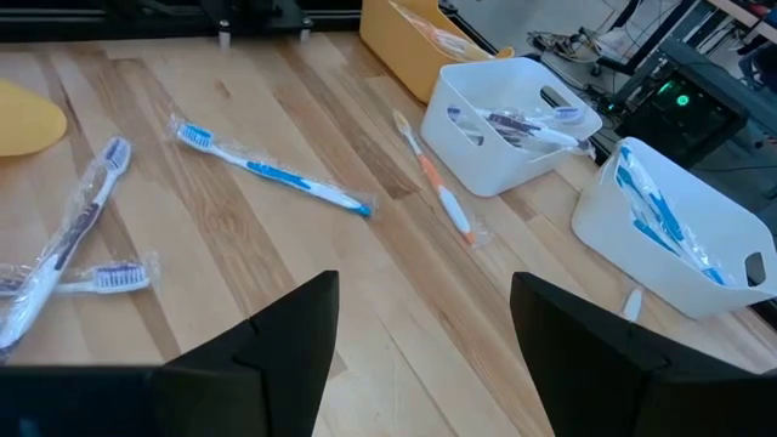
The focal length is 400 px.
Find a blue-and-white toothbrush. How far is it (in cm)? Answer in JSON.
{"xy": [196, 135], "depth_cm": 34.3}
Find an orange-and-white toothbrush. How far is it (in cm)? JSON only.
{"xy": [449, 200], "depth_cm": 41.3}
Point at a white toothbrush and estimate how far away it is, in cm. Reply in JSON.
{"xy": [41, 281], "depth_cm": 23.5}
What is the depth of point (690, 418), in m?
0.05
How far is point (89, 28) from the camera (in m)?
0.38
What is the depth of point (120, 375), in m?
0.04
